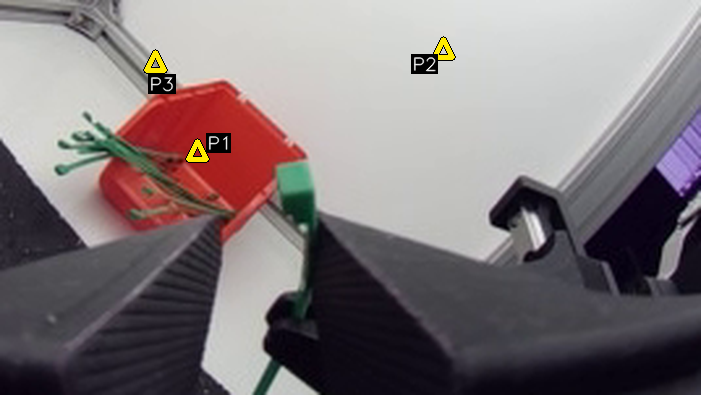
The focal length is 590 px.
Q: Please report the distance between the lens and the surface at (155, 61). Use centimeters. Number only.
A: 84.6
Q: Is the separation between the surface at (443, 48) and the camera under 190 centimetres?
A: Yes
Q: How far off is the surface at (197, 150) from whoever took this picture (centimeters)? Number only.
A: 73.5
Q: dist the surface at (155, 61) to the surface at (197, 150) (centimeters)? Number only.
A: 20.8
